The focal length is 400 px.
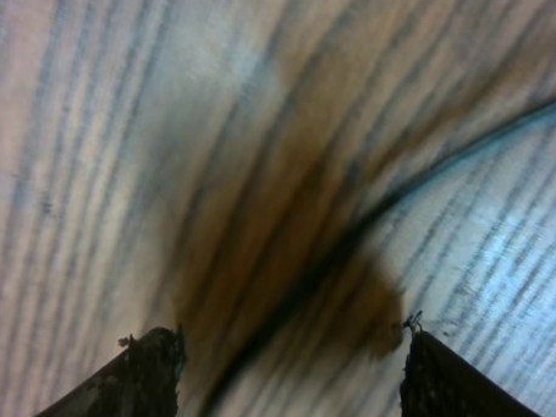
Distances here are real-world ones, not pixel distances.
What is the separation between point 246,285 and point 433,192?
52mm

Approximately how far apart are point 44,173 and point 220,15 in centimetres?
5.7

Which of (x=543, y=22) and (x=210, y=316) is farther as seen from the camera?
(x=210, y=316)

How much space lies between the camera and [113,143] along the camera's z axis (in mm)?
95

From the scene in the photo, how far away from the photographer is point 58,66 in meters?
0.091

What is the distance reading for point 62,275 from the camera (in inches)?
4.19

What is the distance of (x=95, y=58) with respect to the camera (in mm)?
90

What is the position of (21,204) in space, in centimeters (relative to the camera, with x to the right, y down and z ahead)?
(-6.4, -0.1, 10.2)

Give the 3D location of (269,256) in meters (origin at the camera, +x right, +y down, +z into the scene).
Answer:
(-0.002, 0.012, 0.100)

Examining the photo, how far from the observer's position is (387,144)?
9.0 cm

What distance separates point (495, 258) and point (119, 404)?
0.086 meters

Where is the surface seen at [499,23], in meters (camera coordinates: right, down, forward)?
(0.047, -0.039, 0.081)

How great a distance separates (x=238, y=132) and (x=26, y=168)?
0.053 metres

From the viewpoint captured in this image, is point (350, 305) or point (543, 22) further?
point (350, 305)

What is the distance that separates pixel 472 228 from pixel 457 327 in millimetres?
27

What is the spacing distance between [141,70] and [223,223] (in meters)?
0.040

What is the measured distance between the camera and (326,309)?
10.3 cm

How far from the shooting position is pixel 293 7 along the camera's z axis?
0.084 m

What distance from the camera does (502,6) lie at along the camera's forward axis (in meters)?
0.080

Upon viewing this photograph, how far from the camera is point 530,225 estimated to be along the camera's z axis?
0.300ft
